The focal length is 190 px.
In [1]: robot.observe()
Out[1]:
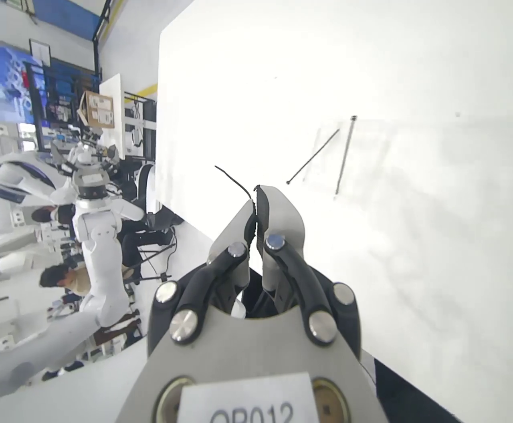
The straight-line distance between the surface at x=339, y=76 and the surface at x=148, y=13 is 3.031 metres.
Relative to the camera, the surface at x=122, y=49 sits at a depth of 2.766 metres.
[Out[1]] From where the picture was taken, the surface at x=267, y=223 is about 0.104 metres away.
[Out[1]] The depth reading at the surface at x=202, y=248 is 1.903 metres.
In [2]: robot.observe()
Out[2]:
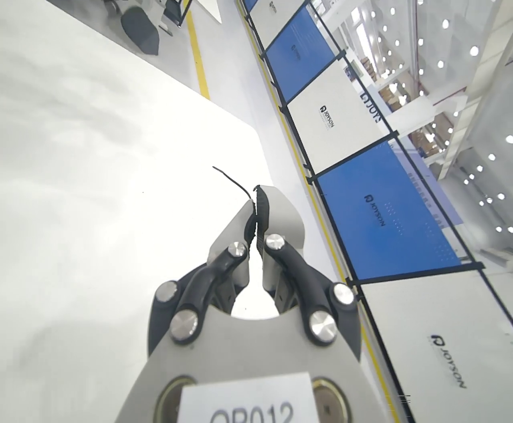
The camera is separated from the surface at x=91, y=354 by 0.185 metres.
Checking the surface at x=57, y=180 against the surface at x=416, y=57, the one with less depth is the surface at x=57, y=180.
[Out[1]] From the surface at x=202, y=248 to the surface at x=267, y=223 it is 1.951 metres.
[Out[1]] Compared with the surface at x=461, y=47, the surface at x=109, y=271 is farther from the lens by 0.391 metres.
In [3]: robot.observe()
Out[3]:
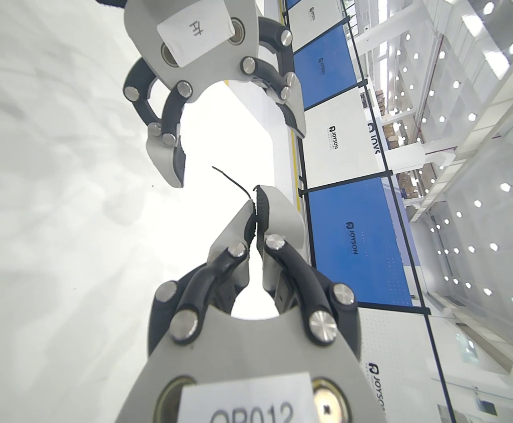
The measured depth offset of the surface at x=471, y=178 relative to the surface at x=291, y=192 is 1.995 metres.
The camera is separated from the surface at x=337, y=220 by 2.231 metres.
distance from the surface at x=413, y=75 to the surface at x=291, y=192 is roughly 5.542 metres
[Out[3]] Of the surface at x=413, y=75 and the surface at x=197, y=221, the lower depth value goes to the surface at x=197, y=221.
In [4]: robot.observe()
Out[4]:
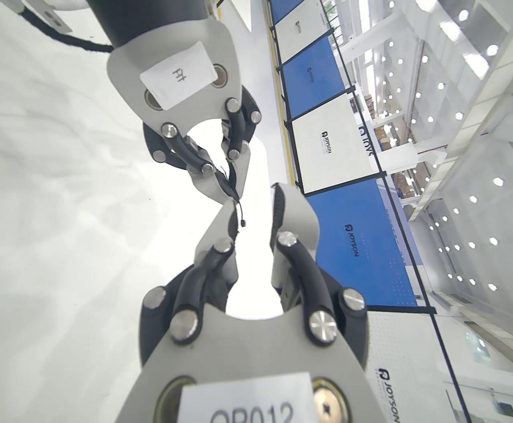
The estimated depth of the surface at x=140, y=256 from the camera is 0.243 metres.
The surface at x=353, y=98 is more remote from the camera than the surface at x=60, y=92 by 2.223 metres.
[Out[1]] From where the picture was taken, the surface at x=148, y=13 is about 2.039 metres away.
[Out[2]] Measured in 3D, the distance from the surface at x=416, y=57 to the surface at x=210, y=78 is 5.296 metres.
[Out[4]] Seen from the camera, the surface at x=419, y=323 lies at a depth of 1.576 metres.
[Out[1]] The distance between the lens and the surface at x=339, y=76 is 0.238 metres.
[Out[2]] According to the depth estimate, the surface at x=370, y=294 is 1.885 metres from the camera.
